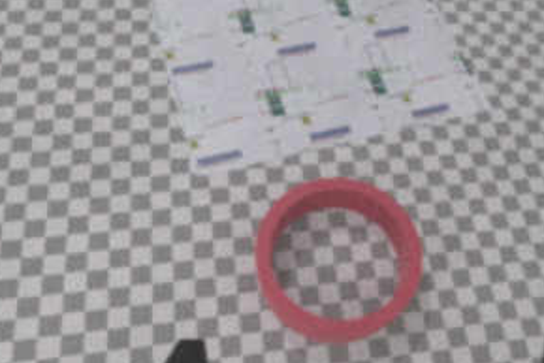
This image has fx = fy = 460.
**Question:** Should the end effector go left or right so it's aligned with the sheet of paper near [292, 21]?
[1] right
[2] left
**Answer:** 2

**Question:** how far is the hand from the roll of tape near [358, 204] at the finger tips
[1] 0.479 meters
[2] 0.142 meters
[3] 0.261 meters
[4] 0.879 meters
**Answer:** 2

**Question:** Compute the up-down displacement of the sheet of paper from the gripper's pointing axis in the tool frame.
[1] up 0.124 meters
[2] down 0.124 meters
**Answer:** 1

**Question:** Give the fingertip-relative position of pixel [326, 4], gripper frame.
[1] left 0.022 meters / down 0.137 meters / forward 0.263 meters
[2] left 0.022 meters / up 0.137 meters / forward 0.263 meters
[3] right 0.022 meters / down 0.137 meters / forward 0.263 meters
[4] right 0.022 meters / up 0.137 meters / forward 0.263 meters
**Answer:** 2

**Question:** 0.5 meters forward along the gripper axis — would that still leave it short of the sheet of paper?
[1] No
[2] Yes
**Answer:** 1

**Question:** Euclidean distance, fingertips → pixel [91, 343]?
[1] 0.274 meters
[2] 0.441 meters
[3] 0.170 meters
[4] 0.105 meters
**Answer:** 3

